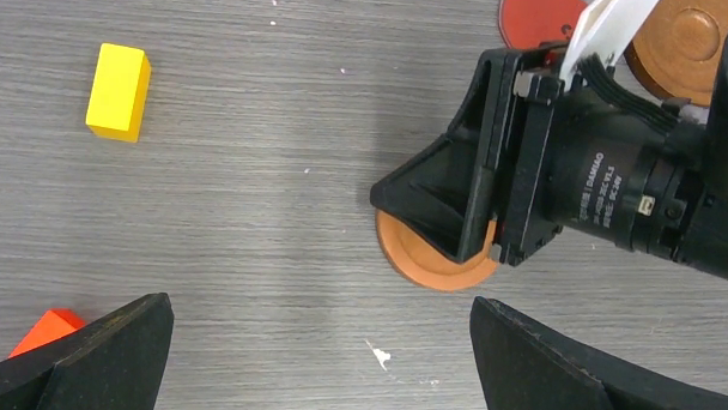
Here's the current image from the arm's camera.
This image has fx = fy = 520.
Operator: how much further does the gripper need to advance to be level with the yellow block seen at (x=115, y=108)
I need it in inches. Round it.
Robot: 7 inches.
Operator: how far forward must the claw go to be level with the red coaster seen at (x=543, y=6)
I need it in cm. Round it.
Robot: 28 centimetres.
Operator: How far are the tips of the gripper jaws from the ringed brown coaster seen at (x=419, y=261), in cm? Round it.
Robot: 20 centimetres.
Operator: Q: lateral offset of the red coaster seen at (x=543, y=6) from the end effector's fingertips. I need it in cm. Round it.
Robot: Right by 16 centimetres.
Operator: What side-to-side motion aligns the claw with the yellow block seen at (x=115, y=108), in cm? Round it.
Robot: Left by 12 centimetres.
